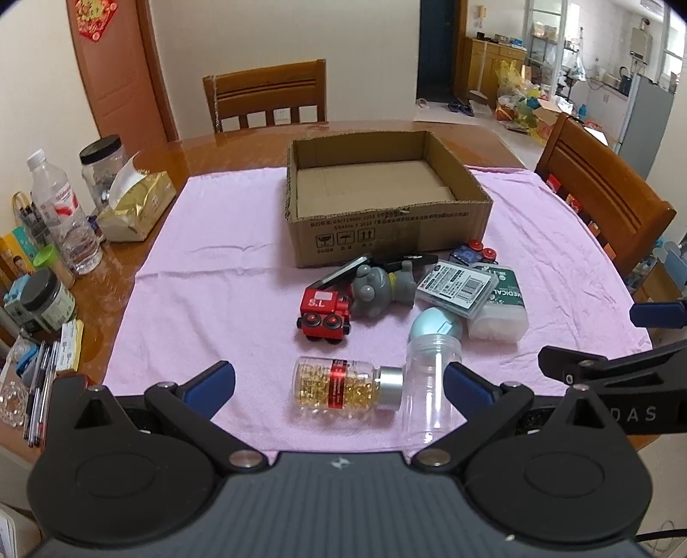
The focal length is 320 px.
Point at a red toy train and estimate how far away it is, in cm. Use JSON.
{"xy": [325, 316], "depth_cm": 31.3}
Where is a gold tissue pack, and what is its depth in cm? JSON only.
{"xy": [141, 206], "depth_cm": 43.2}
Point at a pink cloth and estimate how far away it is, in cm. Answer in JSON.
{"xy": [218, 289], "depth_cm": 37.6}
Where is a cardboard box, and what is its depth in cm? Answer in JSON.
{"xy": [378, 192], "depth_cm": 47.6}
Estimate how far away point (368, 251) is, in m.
0.384
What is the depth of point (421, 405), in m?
0.257
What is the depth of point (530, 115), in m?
2.569
